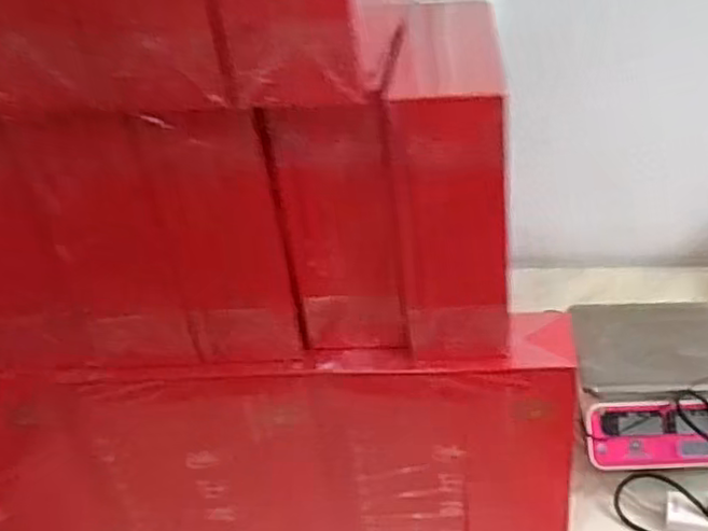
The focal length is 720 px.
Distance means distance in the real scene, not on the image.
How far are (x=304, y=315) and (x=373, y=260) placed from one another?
0.088 meters

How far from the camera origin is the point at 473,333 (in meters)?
0.625

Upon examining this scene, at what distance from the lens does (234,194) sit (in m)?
0.613

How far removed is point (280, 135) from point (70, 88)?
0.150 m

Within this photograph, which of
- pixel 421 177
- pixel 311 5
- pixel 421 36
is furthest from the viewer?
pixel 421 36

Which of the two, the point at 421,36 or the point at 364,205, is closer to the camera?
the point at 364,205

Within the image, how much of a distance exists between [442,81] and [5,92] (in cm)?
85.4

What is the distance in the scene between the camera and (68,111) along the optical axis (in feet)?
1.946

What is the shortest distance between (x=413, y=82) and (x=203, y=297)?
0.752m

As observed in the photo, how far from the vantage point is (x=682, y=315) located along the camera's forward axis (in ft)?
3.561

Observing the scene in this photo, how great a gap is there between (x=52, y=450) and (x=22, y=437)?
1.29 inches

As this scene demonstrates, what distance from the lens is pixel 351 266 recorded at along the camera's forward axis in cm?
64.2

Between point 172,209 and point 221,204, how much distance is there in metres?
0.042

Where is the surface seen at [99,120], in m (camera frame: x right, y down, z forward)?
(-0.184, -0.107, 0.591)

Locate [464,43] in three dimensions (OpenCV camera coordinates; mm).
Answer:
(200, -388, 1276)

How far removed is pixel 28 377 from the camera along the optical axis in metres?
0.813

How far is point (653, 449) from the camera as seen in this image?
35.29 inches

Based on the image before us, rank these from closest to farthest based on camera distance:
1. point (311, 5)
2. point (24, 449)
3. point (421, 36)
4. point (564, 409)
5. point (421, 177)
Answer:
point (311, 5) → point (421, 177) → point (564, 409) → point (24, 449) → point (421, 36)

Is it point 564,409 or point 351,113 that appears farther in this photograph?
point 564,409

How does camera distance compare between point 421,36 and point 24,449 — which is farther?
point 421,36

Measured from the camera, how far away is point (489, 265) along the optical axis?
596 millimetres

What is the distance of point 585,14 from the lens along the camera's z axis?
2145 millimetres

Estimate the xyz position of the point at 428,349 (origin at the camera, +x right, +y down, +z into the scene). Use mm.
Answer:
(68, 76, 639)
